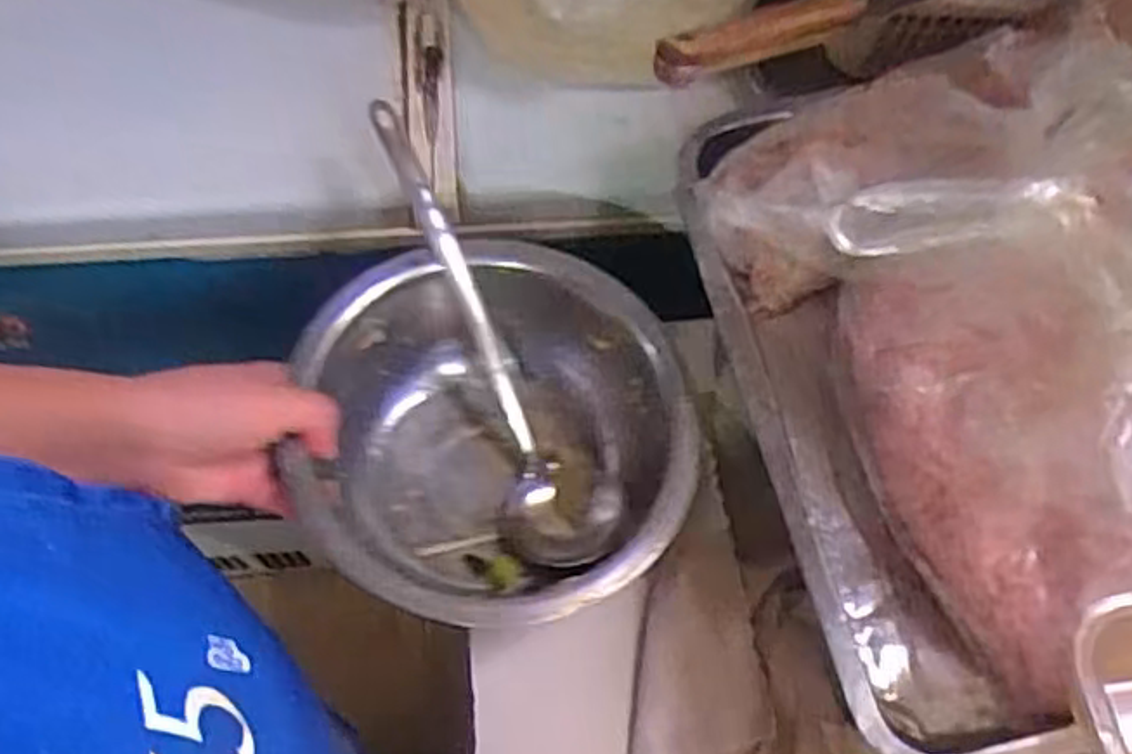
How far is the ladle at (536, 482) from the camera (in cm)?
61.1
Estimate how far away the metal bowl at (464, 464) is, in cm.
60.8
